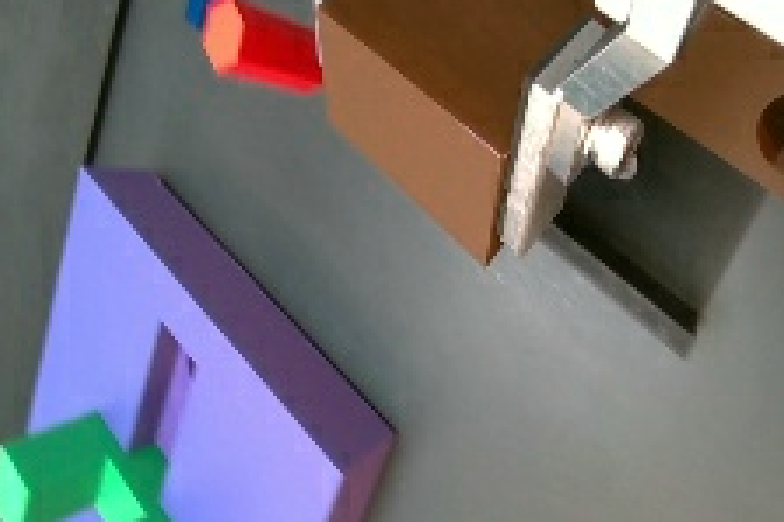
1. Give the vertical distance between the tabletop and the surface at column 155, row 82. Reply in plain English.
Measured up from the tabletop, the surface at column 155, row 82 is at 0.0 cm.
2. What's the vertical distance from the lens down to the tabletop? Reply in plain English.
The camera is 25.6 cm above the tabletop.
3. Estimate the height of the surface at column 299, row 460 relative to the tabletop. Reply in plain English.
The surface at column 299, row 460 is 5.4 cm above the tabletop.
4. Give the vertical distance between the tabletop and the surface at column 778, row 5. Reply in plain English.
Relative to the tabletop, the height of the surface at column 778, row 5 is 17.9 cm.
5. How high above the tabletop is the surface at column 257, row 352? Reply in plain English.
Relative to the tabletop, the height of the surface at column 257, row 352 is 4.3 cm.
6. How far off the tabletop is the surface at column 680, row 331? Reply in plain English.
Relative to the tabletop, the height of the surface at column 680, row 331 is 4.8 cm.
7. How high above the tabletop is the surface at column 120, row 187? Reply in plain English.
Relative to the tabletop, the height of the surface at column 120, row 187 is 4.0 cm.
